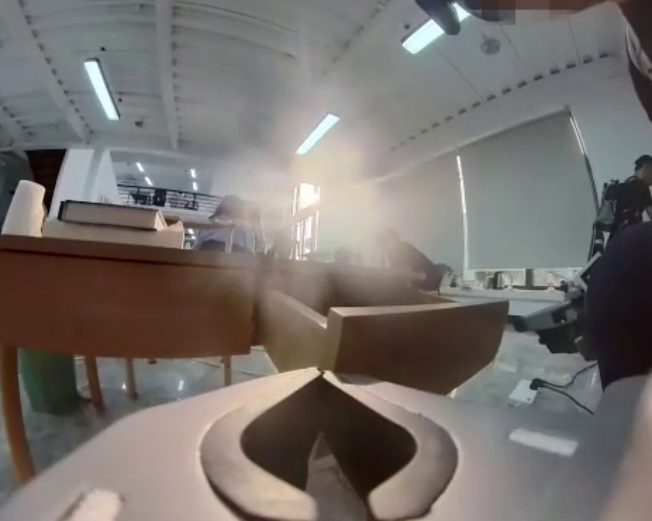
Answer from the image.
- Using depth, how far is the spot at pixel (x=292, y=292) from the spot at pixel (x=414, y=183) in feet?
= 13.2
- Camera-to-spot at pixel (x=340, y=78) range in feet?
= 7.4
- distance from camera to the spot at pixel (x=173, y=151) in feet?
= 10.9
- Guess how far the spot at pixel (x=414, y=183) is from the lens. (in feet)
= 11.9
